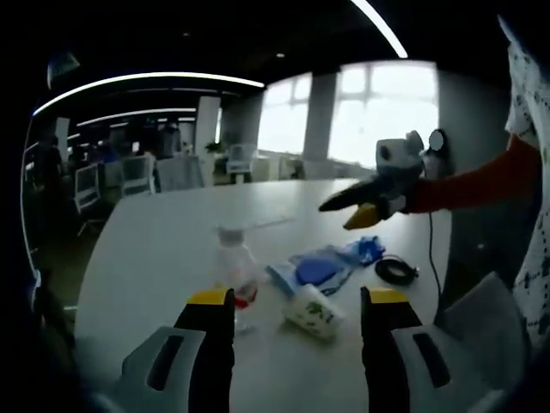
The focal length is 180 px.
Roughly how far is the printed paper cup near column 314, row 311 from the blue packet near column 322, row 268 in the actual scene, in cm? A rough figure will do. Answer in JSON. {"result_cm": 18}
What's the camera's distance to the printed paper cup near column 314, row 311, in cm? A rough figure will do. Answer in JSON. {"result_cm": 24}
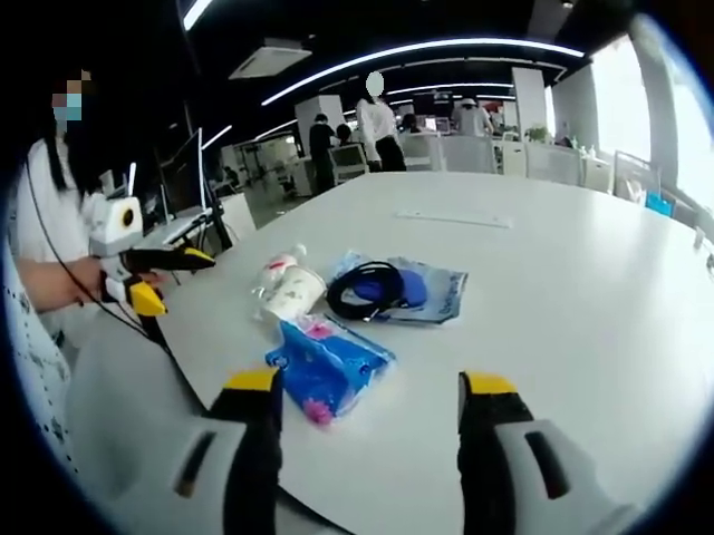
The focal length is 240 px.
Roughly how far is the blue pouch near column 435, row 293 from the blue wipes pack near column 326, row 369 in the actual scene, in cm? A rough figure will do. Answer in JSON. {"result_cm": 18}
What's the camera's distance to the blue pouch near column 435, row 293, in cm? A rough figure will do. Answer in JSON. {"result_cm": 31}
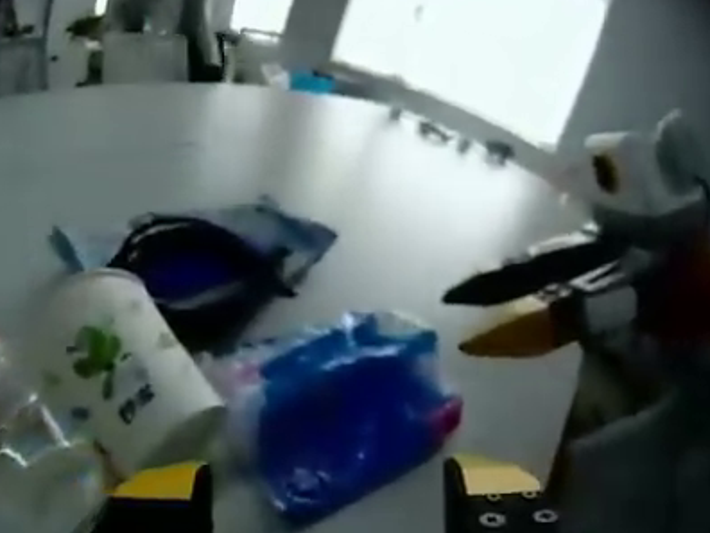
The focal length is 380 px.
Roughly how far is the point at column 343, row 42 from the cup near column 124, row 370 in the actual scene, in cm? A rough figure will do. Answer in JSON. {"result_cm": 299}
What's the camera's distance to the cup near column 124, row 370, in cm? A rough figure will do. Answer in JSON. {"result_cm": 12}
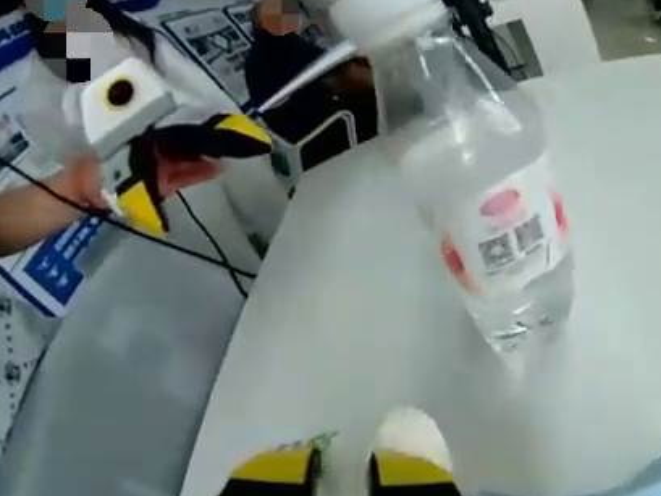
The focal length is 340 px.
Roughly how far is the point at column 555, row 259 from the bottle near column 487, row 199 in the actual scene, in cm? A rough figure will do. Answer in JSON. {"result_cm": 5}
What's the camera's distance to the bottle near column 487, row 199, in cm? A rough figure will do. Answer in JSON. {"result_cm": 9}
